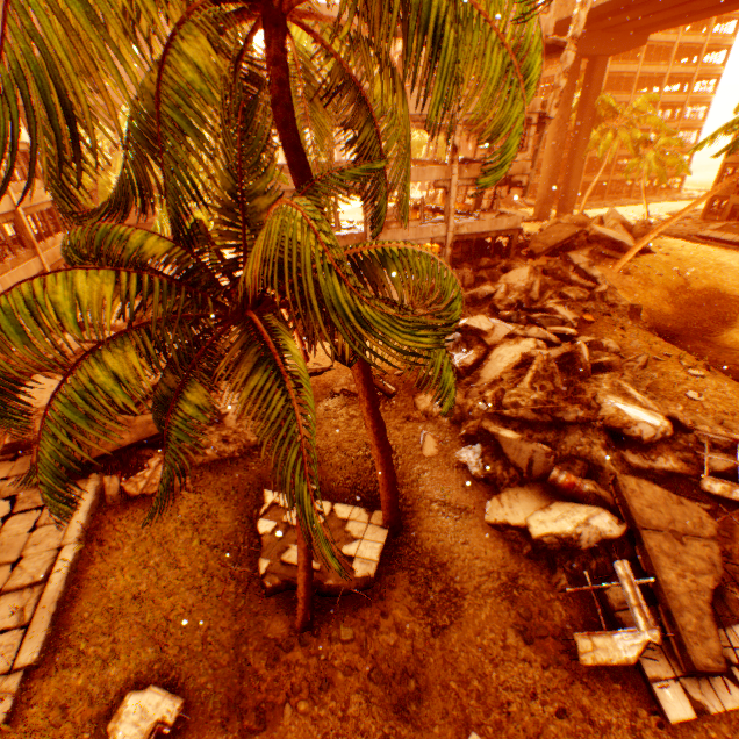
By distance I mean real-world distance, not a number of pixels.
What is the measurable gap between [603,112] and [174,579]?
4750cm

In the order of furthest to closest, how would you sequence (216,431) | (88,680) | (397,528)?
(216,431) > (397,528) > (88,680)

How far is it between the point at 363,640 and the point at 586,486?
6.22 meters

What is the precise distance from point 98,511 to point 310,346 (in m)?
10.1

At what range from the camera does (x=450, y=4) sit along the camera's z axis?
6.82ft

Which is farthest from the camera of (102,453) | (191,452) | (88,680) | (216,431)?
(216,431)

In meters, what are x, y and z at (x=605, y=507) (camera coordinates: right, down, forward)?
(5.97, 3.48, 9.39)

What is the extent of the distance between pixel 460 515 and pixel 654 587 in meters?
4.13

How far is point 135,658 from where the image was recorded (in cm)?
701

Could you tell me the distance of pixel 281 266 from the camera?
125 inches

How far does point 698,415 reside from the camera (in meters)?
12.1

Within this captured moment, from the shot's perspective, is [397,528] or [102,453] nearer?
[397,528]

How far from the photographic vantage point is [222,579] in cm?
853

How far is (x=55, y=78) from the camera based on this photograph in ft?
8.15

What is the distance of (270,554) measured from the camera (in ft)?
28.3

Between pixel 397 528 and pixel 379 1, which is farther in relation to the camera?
pixel 397 528

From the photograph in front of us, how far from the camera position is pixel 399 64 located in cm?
1741

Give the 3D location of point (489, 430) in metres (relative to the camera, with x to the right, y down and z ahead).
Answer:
(3.53, 1.79, 10.91)

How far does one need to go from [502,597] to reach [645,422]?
250 inches

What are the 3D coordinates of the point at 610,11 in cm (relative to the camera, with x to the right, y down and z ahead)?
(1692, -2515, 2610)

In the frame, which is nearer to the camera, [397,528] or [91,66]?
[91,66]

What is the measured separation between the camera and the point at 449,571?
8569 millimetres

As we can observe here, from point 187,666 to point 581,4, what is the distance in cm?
3038
